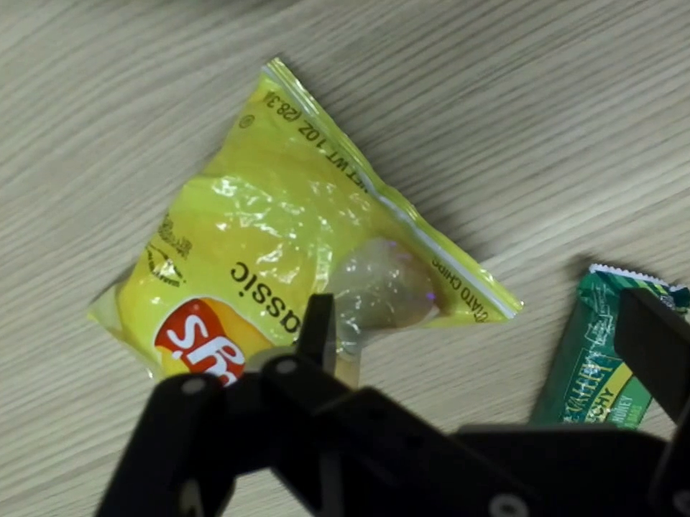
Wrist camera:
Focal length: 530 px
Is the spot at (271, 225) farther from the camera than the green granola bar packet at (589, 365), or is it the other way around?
Probably the green granola bar packet at (589, 365).
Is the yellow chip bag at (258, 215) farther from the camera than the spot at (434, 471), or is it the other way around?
Probably the yellow chip bag at (258, 215).
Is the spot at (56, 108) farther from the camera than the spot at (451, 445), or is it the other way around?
Probably the spot at (56, 108).
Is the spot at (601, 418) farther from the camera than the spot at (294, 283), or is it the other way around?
Probably the spot at (601, 418).
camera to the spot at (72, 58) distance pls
Approximately 208 millimetres.
